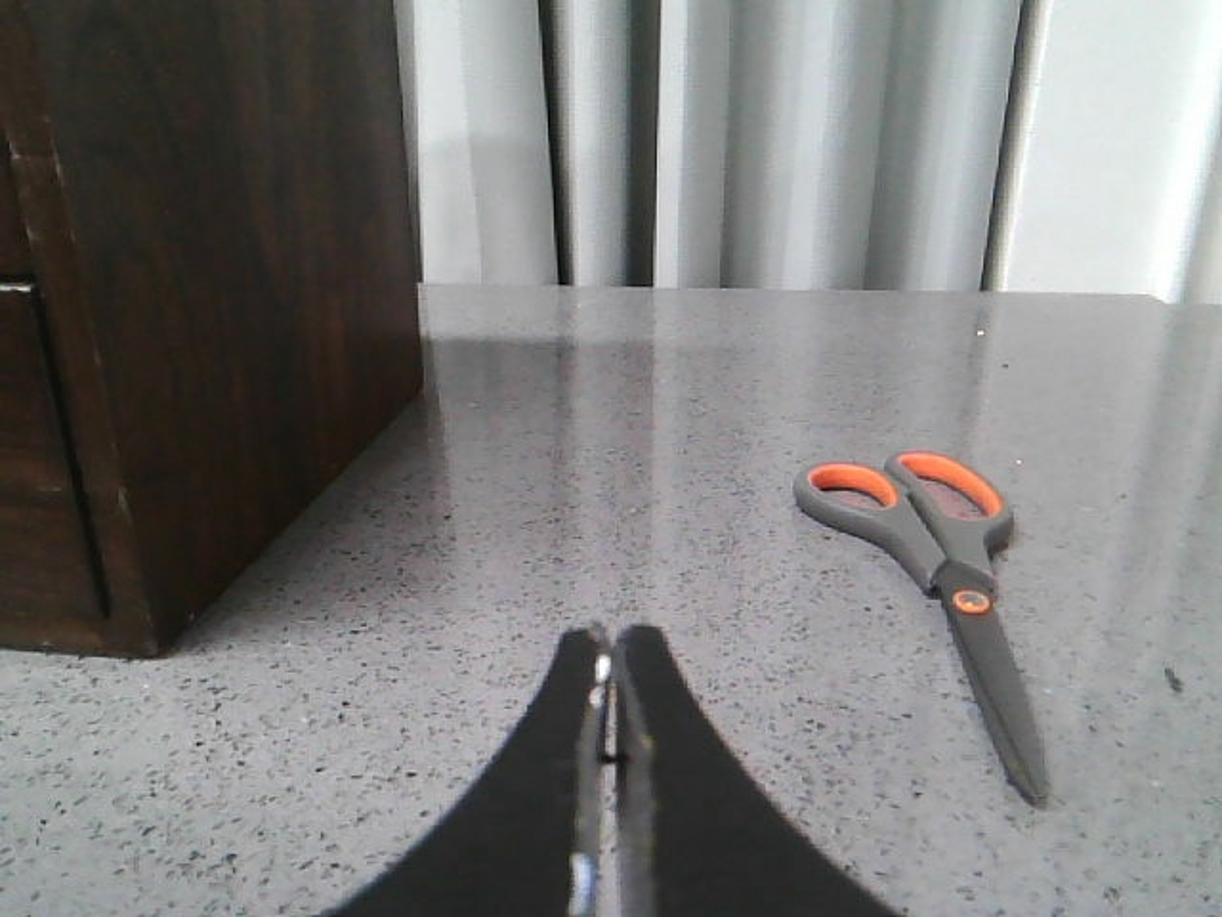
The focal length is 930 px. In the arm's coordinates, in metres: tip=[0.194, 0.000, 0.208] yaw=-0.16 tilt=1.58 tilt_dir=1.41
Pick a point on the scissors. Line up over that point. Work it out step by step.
Scissors: at (934, 574)
Going straight down, the gripper lands: below the image
Offset right in the image ≈ 0.102 m
Offset up in the image ≈ 0.178 m
Image right, in the arm's axes = (cos(yaw), sin(yaw)) = (cos(-0.16), sin(-0.16)) = (0.987, -0.159)
Image up, in the arm's axes = (-sin(yaw), cos(yaw)) = (0.159, 0.987)
Move = offset right * image right + offset up * image up = 0.102 * (0.987, -0.159) + 0.178 * (0.159, 0.987) = (0.129, 0.159) m
Goal = tip + move = (0.194, 0.000) + (0.129, 0.159) = (0.323, 0.159) m
Length of the move = sqrt(0.129^2 + 0.159^2) = 0.205 m
Lined up before the move (within 0.02 m)? 0.205 >= 0.02, so no
